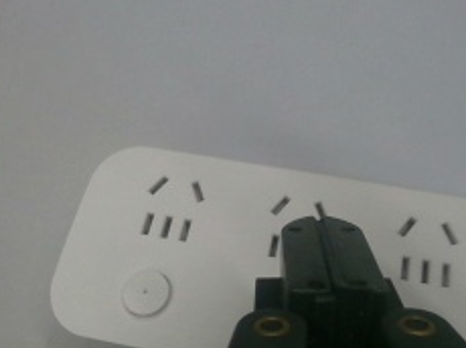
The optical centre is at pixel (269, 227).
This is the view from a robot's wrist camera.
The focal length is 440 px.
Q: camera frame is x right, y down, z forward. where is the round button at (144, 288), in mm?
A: (-38, 18, 134)
